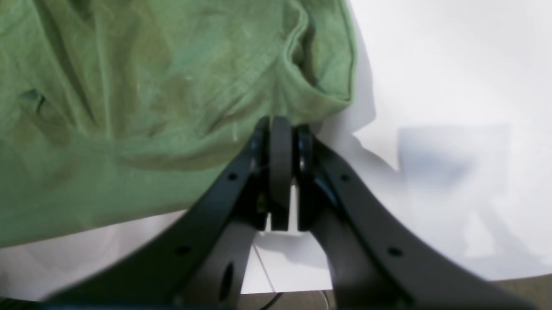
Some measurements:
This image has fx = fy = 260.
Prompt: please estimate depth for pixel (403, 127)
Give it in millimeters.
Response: About 149 mm from the camera.

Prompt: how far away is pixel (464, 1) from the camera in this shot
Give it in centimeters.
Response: Roughly 13 cm.

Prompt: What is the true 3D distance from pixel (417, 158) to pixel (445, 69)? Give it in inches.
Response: approx 2 in

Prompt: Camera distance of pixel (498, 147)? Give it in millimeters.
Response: Around 134 mm.

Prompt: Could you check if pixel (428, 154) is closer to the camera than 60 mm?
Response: No

